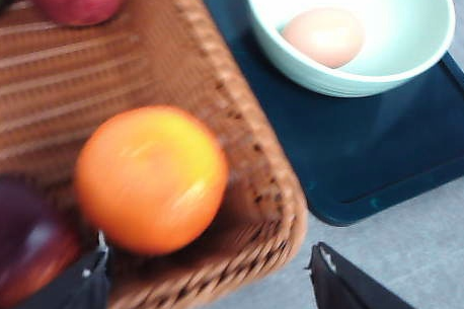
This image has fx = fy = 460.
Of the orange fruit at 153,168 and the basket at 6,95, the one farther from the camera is the basket.
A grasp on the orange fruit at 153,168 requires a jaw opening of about 74 mm.
